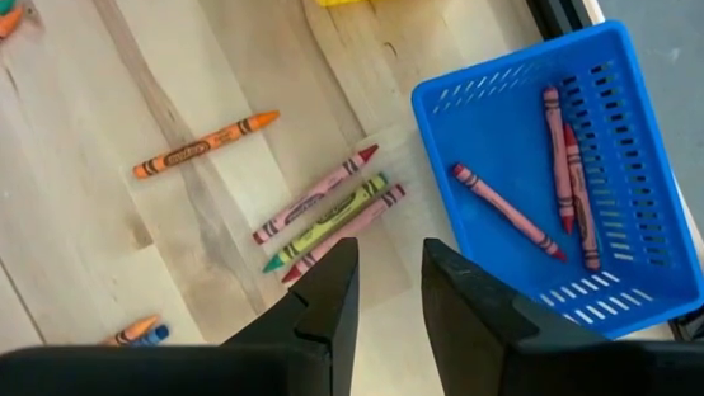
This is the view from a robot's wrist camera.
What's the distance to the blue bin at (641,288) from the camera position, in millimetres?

228

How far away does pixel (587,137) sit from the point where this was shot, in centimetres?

24

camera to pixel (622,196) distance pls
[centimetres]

23

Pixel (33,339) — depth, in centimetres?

25

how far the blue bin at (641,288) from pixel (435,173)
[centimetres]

14

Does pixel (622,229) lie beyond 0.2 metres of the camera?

Yes

